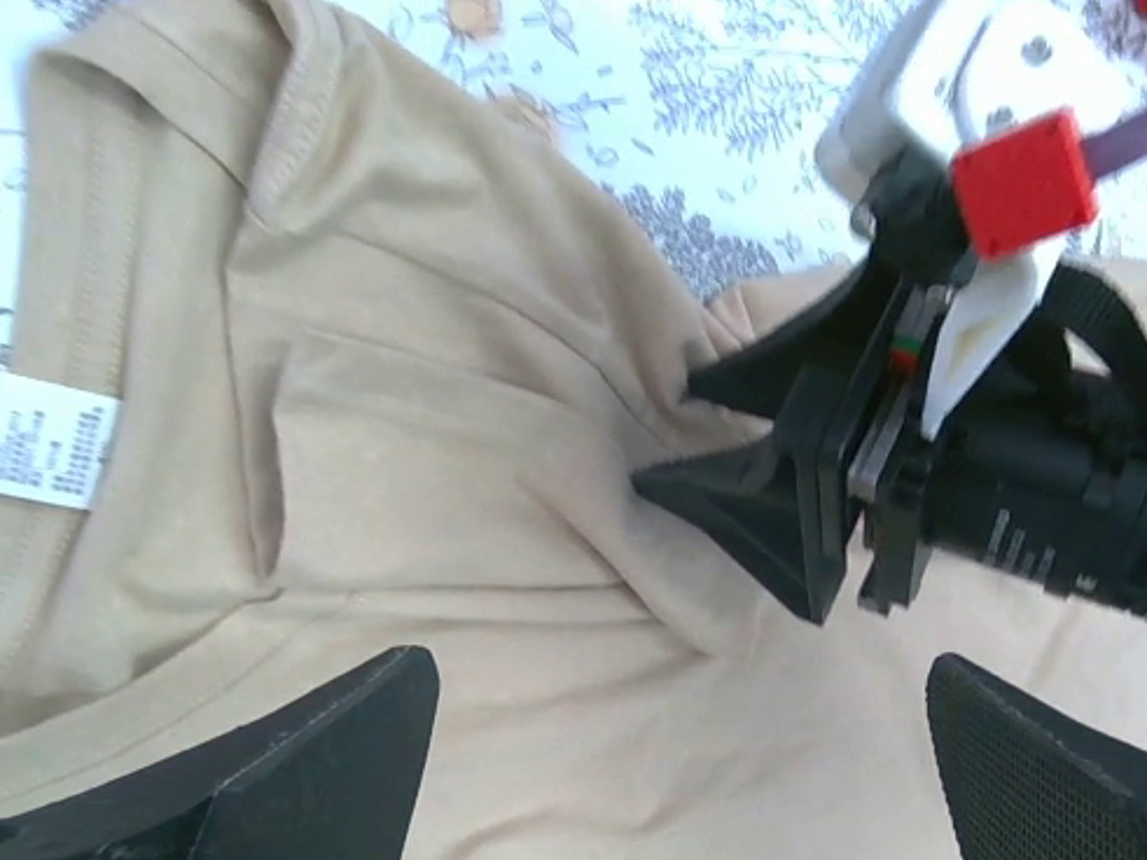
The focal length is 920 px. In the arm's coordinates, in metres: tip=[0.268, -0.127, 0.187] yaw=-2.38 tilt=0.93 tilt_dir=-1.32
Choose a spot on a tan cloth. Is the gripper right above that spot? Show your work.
Tan cloth: pixel (391, 344)
Where the gripper would land: (394, 575)
Gap right in the image ≈ 0.003 m
Gap up in the image ≈ 0.071 m
Image right, in the arm's axes = (cos(yaw), sin(yaw)) = (cos(-2.38), sin(-2.38)) = (-0.724, -0.690)
Image up, in the arm's axes = (-sin(yaw), cos(yaw)) = (0.690, -0.724)
Move = gap right × image right + gap up × image up = 0.003 × (-0.724, -0.690) + 0.071 × (0.690, -0.724) = (0.047, -0.053) m
Goal = tip + move = (0.268, -0.127) + (0.047, -0.053) = (0.315, -0.180) m
Length of the move = √(0.047² + (-0.053)²) = 0.071 m
Lined up (within 0.02 m)? 0.071 ≥ 0.02, so no
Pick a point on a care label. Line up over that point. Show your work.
Care label: pixel (38, 438)
Where the gripper would land: (394, 575)
Gap right in the image ≈ -0.089 m
Gap up in the image ≈ 0.040 m
Image right, in the arm's axes = (cos(yaw), sin(yaw)) = (cos(-2.38), sin(-2.38)) = (-0.724, -0.690)
Image up, in the arm's axes = (-sin(yaw), cos(yaw)) = (0.690, -0.724)
Move = gap right × image right + gap up × image up = -0.089 × (-0.724, -0.690) + 0.040 × (0.690, -0.724) = (0.092, 0.032) m
Goal = tip + move = (0.268, -0.127) + (0.092, 0.032) = (0.360, -0.095) m
Length of the move = √(0.092² + 0.032²) = 0.097 m
Lined up before moving (within 0.02 m)? 0.097 ≥ 0.02, so no
